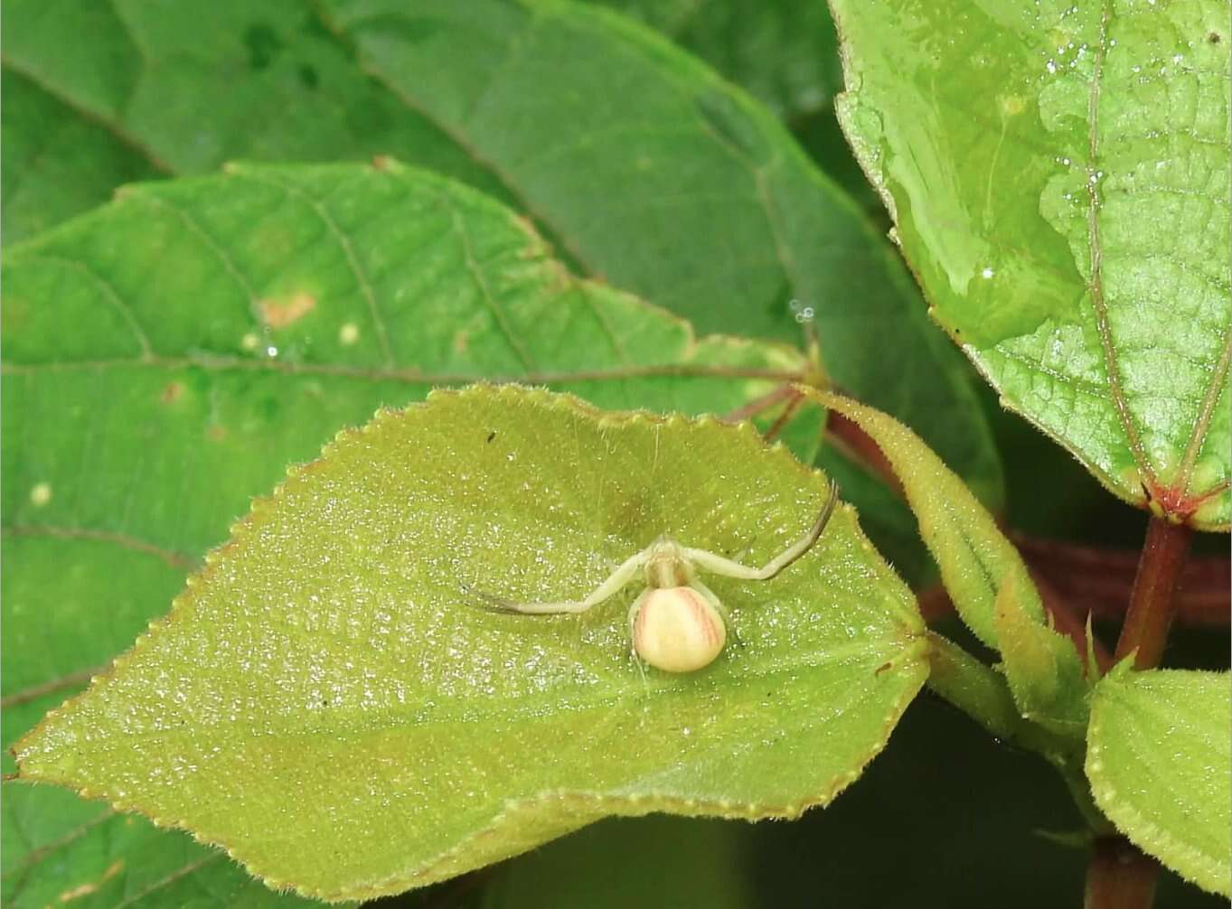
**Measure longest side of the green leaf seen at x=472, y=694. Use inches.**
2 inches

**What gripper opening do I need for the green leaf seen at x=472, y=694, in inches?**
1 inch

